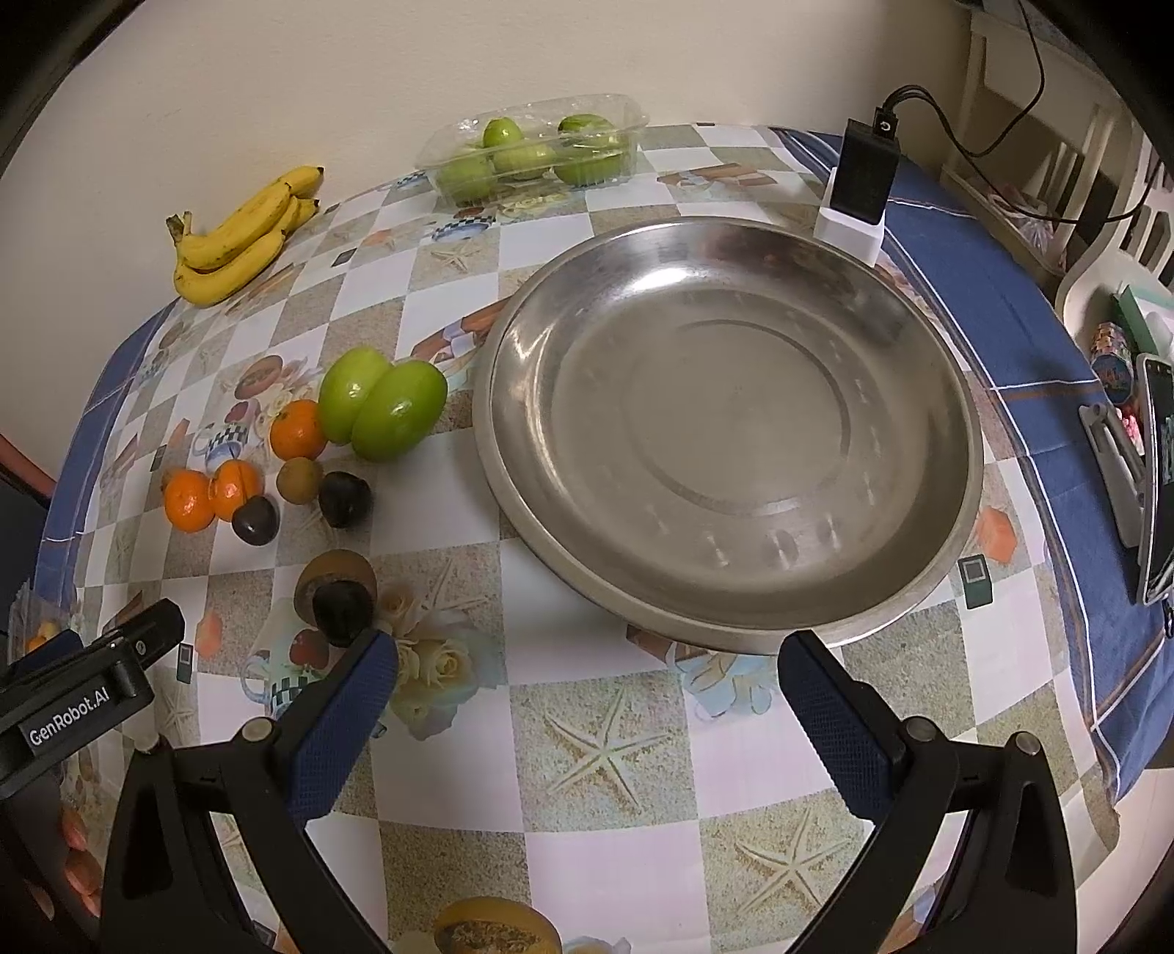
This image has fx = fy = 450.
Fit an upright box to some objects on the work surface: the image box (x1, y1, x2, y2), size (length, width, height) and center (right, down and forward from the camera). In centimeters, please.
- dark purple fruit: [318, 470, 373, 529]; [2.5, 2.3, 2.0]; [-11.7, 1.2, 19.7] cm
- round metal tray: [474, 217, 982, 653]; [23.0, 22.7, 3.3]; [7.2, -4.3, 19.1] cm

